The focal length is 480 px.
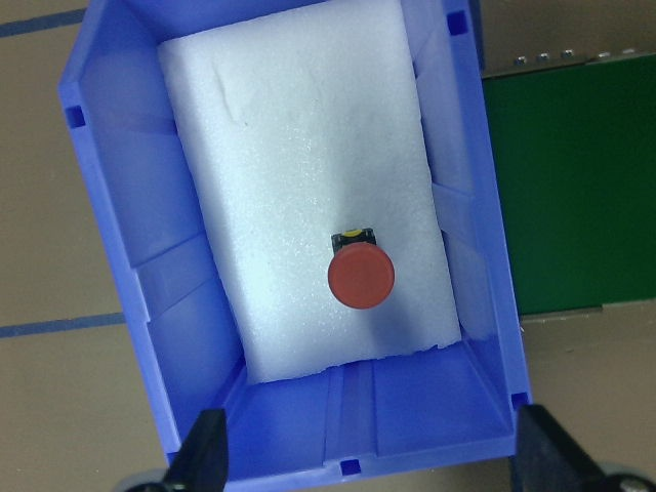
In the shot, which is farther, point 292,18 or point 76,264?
point 76,264

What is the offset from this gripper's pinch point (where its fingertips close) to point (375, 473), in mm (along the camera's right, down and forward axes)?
(12, 63, 95)

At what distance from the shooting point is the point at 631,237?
0.295m

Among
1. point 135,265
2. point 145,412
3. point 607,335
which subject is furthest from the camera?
point 145,412

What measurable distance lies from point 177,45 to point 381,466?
0.298m

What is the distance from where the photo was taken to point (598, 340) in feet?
1.253

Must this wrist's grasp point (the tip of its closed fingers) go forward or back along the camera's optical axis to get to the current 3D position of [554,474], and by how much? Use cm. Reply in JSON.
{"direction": "back", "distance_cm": 4.2}

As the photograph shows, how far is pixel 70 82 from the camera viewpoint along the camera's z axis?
9.08 inches

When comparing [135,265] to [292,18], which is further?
[292,18]

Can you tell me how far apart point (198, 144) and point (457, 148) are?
0.608 ft

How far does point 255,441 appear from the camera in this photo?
0.970 feet

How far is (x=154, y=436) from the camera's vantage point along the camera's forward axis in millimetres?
414

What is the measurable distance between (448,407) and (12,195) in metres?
0.368

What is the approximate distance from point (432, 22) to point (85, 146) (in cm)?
18.4

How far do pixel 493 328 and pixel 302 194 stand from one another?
159 mm

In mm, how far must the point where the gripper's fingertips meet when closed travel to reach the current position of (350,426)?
135

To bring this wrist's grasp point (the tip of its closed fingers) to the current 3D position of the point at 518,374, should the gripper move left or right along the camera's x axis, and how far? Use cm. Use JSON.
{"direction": "right", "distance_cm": 8.3}

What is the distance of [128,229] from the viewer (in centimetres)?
25.2

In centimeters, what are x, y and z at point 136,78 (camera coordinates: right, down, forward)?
(-12.0, -10.5, 29.4)

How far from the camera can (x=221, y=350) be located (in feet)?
1.105

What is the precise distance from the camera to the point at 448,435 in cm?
26.1

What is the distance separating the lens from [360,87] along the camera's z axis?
1.057 feet

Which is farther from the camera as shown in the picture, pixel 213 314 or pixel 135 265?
pixel 213 314

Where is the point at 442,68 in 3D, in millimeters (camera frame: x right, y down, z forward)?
(56, -91, 240)

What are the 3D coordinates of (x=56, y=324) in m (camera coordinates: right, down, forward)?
(-0.231, 0.065, 0.400)

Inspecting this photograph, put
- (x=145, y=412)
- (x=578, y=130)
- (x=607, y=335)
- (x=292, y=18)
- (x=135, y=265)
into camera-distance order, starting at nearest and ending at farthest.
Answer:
(x=135, y=265), (x=578, y=130), (x=292, y=18), (x=607, y=335), (x=145, y=412)

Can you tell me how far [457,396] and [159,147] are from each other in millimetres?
247
